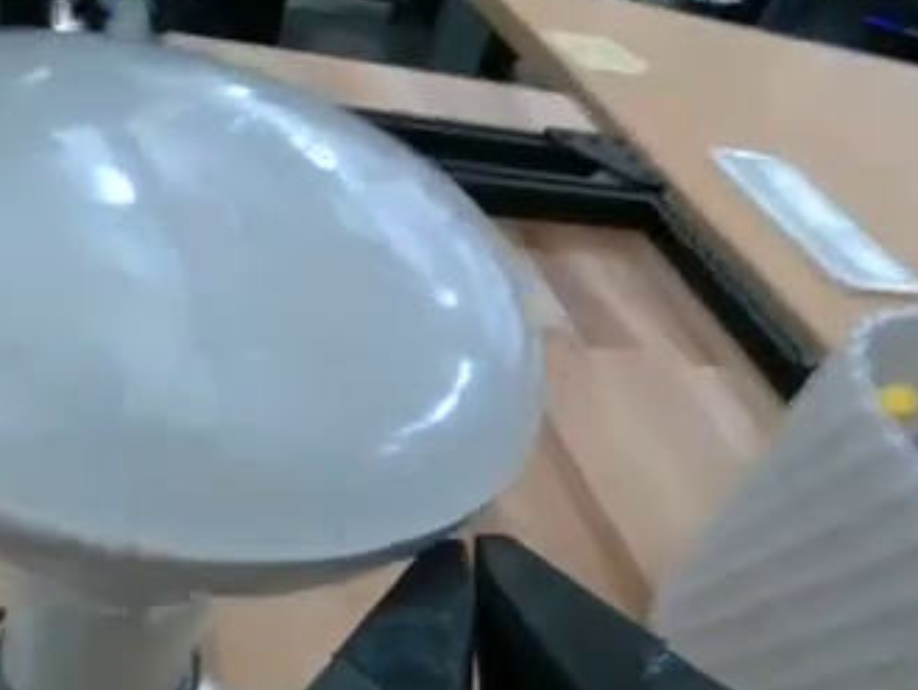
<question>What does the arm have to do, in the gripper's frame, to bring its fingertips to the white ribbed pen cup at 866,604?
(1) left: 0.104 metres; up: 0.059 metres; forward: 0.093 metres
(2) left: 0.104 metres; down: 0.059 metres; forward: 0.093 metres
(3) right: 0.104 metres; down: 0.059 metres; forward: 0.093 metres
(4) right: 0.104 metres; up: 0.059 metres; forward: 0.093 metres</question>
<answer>3</answer>
